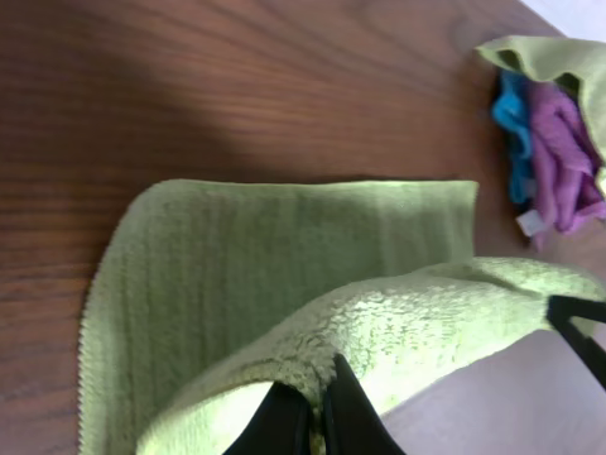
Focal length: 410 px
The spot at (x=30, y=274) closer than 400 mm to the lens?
yes
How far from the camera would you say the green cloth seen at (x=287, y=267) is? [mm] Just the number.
220
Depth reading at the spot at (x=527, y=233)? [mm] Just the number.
411
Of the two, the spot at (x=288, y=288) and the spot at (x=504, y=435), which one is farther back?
spot at (x=504, y=435)
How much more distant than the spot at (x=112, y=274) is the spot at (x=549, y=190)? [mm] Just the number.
249
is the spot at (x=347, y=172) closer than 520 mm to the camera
yes
